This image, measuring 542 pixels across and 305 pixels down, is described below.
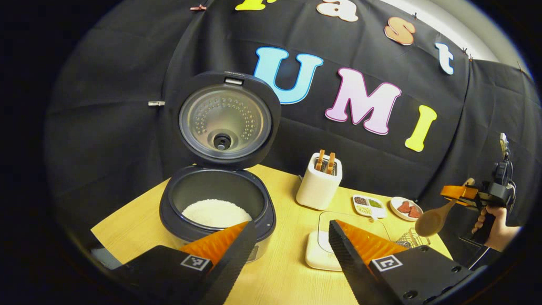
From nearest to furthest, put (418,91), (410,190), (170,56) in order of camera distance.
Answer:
(418,91), (170,56), (410,190)

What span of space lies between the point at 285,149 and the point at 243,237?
69.1 cm

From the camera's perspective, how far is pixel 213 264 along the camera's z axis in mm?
75

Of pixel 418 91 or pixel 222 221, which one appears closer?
pixel 222 221

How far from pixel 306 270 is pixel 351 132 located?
66.9 cm

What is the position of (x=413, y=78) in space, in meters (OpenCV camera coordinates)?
(0.721, -0.435, 0.548)

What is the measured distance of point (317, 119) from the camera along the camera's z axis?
73.0 cm

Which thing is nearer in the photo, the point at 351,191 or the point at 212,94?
the point at 212,94

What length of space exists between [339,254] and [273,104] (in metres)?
0.298

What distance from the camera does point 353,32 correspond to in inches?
21.85

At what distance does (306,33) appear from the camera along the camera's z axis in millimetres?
609

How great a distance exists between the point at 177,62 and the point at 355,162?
1.131 metres

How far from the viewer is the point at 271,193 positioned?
0.612m

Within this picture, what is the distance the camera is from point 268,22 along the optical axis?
2.019 ft

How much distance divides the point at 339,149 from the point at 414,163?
486 mm

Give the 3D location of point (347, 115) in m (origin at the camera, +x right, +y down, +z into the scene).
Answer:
(0.350, -0.191, 0.699)

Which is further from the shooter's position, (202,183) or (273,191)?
(273,191)

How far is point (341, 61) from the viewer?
0.627 metres

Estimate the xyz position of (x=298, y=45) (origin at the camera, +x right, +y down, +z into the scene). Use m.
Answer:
(0.112, -0.576, 0.639)

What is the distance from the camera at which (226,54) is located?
700mm

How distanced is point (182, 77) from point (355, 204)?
110.8 cm

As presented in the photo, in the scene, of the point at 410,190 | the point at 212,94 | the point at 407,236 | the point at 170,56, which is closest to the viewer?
the point at 212,94

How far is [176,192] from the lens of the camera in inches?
11.98
